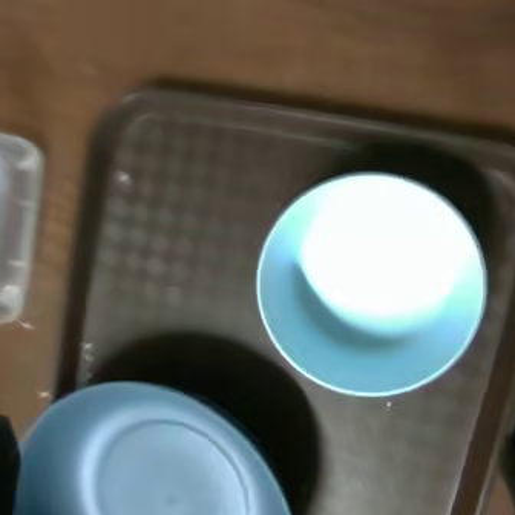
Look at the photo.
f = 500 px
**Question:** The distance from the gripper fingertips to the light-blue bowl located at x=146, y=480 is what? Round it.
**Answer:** Approx. 30 cm.

